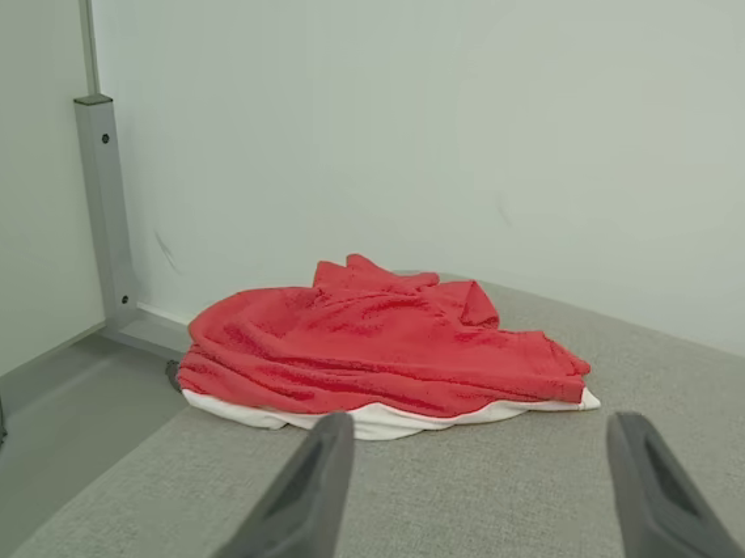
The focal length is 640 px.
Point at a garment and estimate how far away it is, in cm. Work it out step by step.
Position in the image: (376, 349)
Edge pixels: (191, 327), (587, 374)
Span in the image = √((587 − 191)² + (374 − 327)²) = 399 px
Real span ≈ 26.3 cm
Depth = focal length × real span ÷ span in the image = 640 × 26.3 ÷ 399 = 42.2 cm
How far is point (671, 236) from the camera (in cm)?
66.4
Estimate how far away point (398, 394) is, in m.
0.364
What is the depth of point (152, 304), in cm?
91.3
